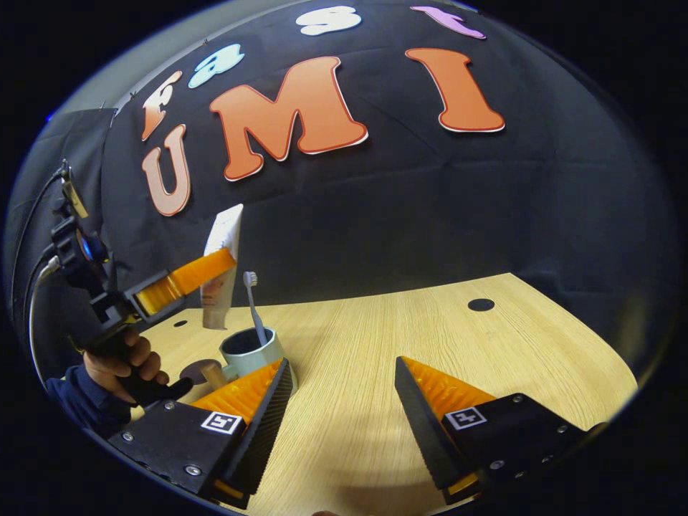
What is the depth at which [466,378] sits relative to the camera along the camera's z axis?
20.5 cm

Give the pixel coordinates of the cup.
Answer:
(249,351)

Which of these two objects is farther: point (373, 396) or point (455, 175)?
point (455, 175)

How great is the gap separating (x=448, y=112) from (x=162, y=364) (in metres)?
0.85

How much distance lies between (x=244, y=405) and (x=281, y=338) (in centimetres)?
35.1

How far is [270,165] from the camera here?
463 mm

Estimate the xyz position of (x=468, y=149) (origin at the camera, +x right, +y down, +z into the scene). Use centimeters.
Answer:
(25.4, -25.2, 36.7)

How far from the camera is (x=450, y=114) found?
0.34 m

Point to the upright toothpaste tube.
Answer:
(225, 232)

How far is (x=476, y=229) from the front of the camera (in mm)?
435

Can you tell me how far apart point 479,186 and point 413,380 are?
1.480 ft

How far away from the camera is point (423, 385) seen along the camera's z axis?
9.9 cm

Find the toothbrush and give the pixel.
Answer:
[253,304]

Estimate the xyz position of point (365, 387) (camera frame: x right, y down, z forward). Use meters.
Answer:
(0.027, 0.178, 0.237)

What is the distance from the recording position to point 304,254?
0.54 m

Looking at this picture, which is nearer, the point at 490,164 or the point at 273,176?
the point at 490,164

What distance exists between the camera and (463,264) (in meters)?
0.47

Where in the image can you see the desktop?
[450,337]

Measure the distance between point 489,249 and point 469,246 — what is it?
0.05 metres

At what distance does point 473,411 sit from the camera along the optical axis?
0.199 feet
